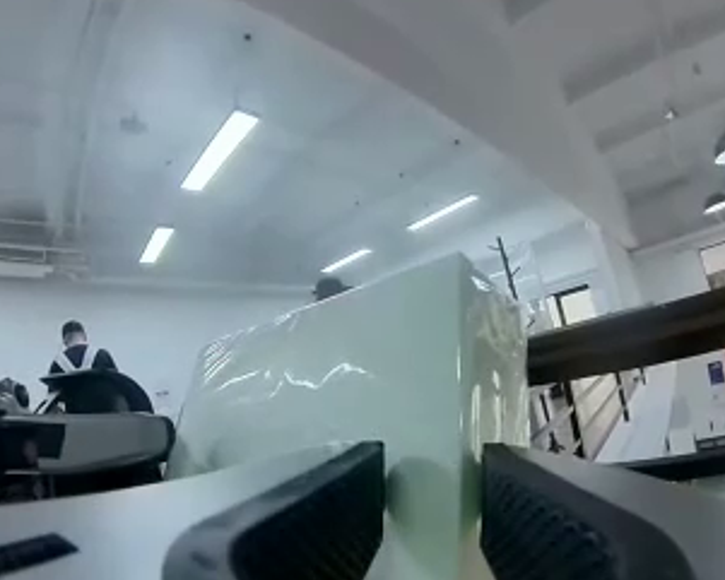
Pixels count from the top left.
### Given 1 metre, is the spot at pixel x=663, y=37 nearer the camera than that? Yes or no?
No

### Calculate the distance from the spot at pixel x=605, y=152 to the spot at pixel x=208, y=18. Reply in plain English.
About 5.02 metres apart.

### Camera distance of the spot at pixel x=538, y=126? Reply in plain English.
Roughly 2.38 metres from the viewpoint.

